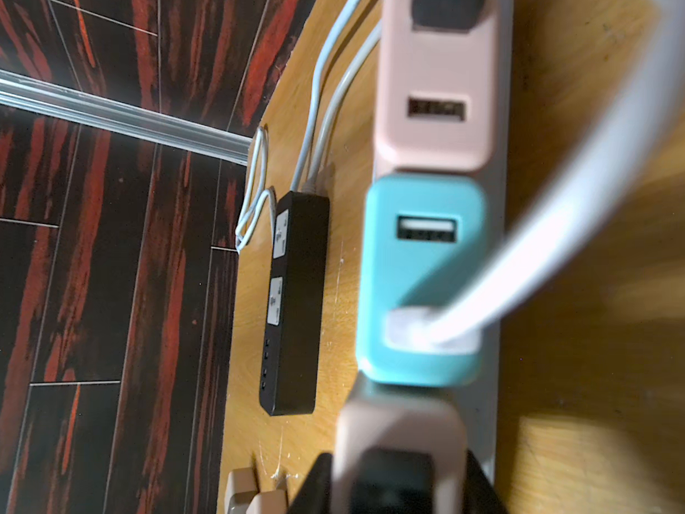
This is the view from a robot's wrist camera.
The z-distance from the camera to point 363,107 is 25.8 cm.
The segment joining point 645,471 and point 93,492 has a length of 75.4 cm.
The Euclidean distance from point 410,154 to point 235,353 measures 57.5 cm.
Of point 83,216 and point 438,112, the more distant from the viewpoint is point 83,216.
Comparing point 93,492 and point 645,471, the more distant object is point 93,492.
Seen from the camera, point 235,353 lies at a depth of 60.6 cm.
By my estimate, point 410,154 is 8.3 cm from the camera.
Point 438,112 lies at a distance from point 363,107 of about 18.6 cm.
